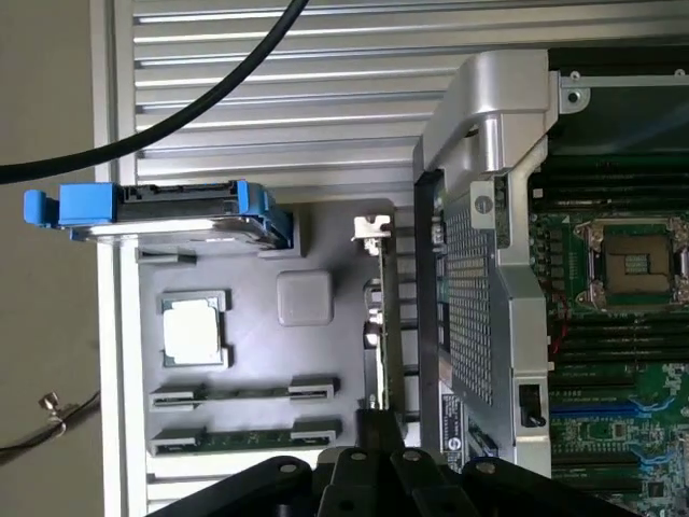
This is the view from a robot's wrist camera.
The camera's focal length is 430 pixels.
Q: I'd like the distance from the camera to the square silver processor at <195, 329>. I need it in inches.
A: 13.6 in
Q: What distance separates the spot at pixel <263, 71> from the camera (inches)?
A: 14.7 in
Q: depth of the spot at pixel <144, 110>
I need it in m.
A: 0.375 m
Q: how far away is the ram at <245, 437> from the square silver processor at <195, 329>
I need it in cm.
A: 9.8 cm
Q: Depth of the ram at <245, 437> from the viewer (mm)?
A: 345 mm
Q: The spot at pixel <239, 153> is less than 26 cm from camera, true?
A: No
